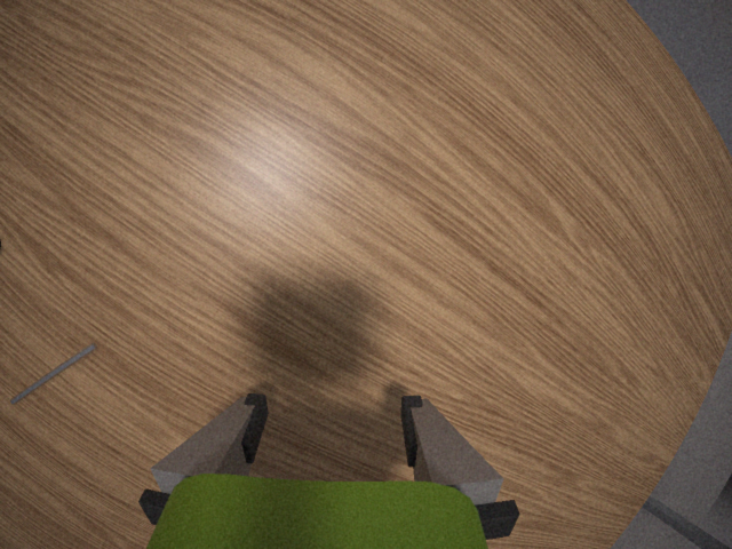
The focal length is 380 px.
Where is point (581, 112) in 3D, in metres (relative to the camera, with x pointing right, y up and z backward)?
(0.123, 0.092, -0.177)

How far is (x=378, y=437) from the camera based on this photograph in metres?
0.168

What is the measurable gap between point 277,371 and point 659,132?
0.283 meters

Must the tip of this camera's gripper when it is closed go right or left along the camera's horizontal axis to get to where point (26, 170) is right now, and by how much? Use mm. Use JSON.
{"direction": "left", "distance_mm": 148}

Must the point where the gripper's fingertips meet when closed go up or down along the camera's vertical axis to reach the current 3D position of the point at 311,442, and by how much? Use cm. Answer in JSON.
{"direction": "down", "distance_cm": 3.0}

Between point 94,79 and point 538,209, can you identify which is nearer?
point 94,79

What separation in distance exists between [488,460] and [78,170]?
252 mm

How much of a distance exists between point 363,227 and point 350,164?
1.07 inches

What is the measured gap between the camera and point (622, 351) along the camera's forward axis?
0.199 m

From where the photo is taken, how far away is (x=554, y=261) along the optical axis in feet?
0.589

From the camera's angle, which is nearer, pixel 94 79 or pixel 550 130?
pixel 94 79

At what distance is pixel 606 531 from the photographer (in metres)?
0.225

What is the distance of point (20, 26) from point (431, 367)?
28.6 cm

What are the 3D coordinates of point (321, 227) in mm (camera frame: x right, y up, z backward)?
(-18, 20, -154)

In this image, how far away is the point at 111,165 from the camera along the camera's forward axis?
132 millimetres

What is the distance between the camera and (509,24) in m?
0.163

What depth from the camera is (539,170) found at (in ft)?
0.568

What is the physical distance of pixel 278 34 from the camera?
5.56 inches

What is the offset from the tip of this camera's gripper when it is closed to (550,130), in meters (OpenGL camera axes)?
(0.109, 0.123, -0.044)

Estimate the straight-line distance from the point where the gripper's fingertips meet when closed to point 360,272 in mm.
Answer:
57

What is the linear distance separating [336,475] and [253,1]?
0.229 m

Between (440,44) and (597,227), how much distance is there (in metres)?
0.130

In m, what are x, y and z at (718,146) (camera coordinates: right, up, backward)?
(0.312, 0.113, -0.215)

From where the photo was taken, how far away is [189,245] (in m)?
0.143

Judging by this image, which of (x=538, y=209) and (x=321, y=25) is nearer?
(x=321, y=25)
